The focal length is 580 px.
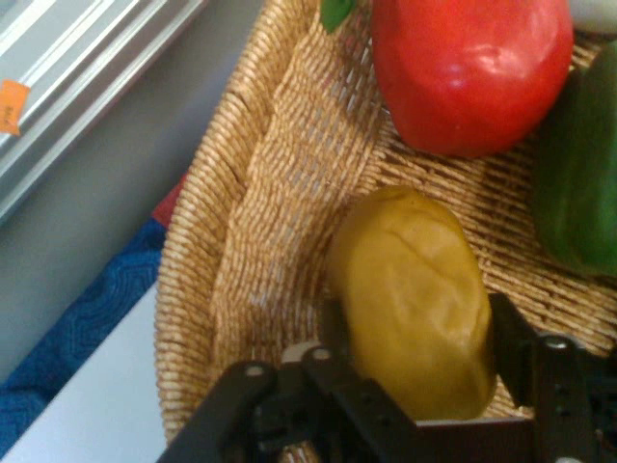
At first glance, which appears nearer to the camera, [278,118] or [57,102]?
[278,118]

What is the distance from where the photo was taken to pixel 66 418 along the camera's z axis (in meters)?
0.251

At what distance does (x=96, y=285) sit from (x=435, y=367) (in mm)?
395

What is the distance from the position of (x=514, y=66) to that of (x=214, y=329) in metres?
0.131

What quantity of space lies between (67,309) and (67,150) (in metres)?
0.169

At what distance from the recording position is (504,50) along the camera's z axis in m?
0.191

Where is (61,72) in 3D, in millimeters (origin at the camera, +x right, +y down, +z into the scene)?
(-147, -94, 349)

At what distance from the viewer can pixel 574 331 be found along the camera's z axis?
0.229 metres

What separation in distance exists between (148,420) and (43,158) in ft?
0.666

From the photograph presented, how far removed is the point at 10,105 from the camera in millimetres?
339

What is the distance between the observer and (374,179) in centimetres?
24.7

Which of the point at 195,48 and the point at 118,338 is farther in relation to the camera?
the point at 195,48

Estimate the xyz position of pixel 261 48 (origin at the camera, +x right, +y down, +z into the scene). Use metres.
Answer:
(-0.016, -0.061, 0.196)

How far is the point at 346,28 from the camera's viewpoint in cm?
24.4

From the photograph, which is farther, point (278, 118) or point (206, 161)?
point (278, 118)

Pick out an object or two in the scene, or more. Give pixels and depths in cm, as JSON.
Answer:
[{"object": "green pepper", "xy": [584, 183], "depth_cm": 19.2}, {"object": "red pepper", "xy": [467, 68], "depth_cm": 19.2}, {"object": "yellow vegetable", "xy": [414, 299], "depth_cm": 16.7}]

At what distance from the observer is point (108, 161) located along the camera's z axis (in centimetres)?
48.1

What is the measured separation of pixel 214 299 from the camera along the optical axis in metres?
0.194
